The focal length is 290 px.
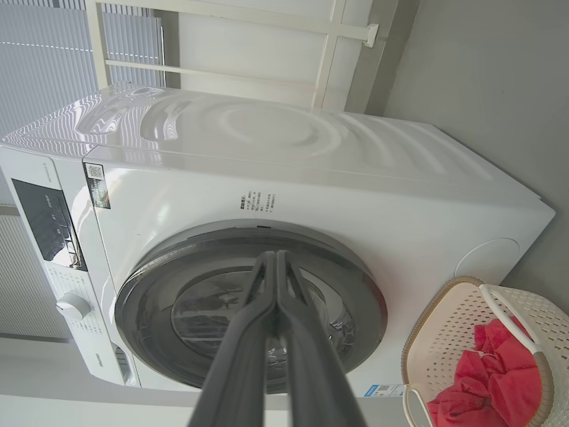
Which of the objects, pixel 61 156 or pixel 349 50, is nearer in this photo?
pixel 61 156

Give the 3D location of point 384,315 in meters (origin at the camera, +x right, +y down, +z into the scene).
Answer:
(0.166, 0.170, 0.486)

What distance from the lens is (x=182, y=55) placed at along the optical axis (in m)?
1.046

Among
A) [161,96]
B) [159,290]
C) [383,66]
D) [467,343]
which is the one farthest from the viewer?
[383,66]

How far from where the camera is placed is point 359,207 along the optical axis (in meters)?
0.408

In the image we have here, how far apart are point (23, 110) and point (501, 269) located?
1.587 metres

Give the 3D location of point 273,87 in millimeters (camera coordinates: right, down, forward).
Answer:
(-42, -491, 1123)

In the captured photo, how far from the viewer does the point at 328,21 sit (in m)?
0.997

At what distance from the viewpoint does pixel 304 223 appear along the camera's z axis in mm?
419

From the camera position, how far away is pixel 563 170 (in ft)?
1.496

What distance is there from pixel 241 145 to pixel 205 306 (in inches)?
11.63

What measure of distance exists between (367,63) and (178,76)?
2.337 ft

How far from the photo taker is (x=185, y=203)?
0.393m

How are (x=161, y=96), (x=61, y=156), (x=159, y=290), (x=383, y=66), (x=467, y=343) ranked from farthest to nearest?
(x=383, y=66) → (x=161, y=96) → (x=467, y=343) → (x=159, y=290) → (x=61, y=156)

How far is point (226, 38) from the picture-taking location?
3.368ft

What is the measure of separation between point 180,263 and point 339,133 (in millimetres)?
396

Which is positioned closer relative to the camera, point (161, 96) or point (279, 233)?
point (279, 233)

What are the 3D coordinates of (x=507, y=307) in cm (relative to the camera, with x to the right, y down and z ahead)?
(29.6, 12.5, 39.3)

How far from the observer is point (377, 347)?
1.940ft

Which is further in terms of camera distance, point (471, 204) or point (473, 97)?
point (473, 97)

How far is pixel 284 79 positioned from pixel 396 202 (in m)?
0.878

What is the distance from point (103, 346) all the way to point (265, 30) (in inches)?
42.61

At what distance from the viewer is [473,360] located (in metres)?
0.467
